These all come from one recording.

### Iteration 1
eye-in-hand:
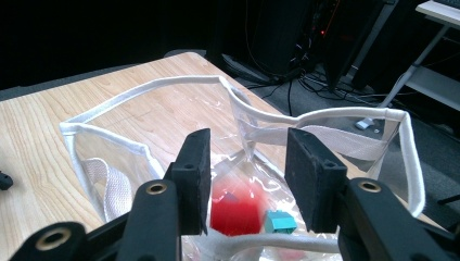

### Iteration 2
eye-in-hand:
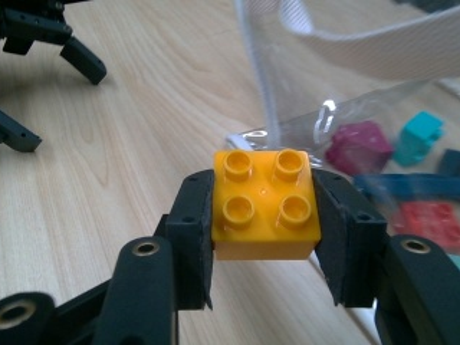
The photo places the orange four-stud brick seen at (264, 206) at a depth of 0.097 meters.
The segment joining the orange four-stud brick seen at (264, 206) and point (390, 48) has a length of 0.068 meters.
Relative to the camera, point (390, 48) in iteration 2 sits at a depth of 0.103 meters.
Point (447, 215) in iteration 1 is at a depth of 1.199 meters.
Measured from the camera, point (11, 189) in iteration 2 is 0.219 meters away.
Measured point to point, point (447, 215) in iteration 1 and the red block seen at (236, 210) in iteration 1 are 1.449 meters apart.
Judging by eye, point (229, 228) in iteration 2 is 0.093 meters from the camera.
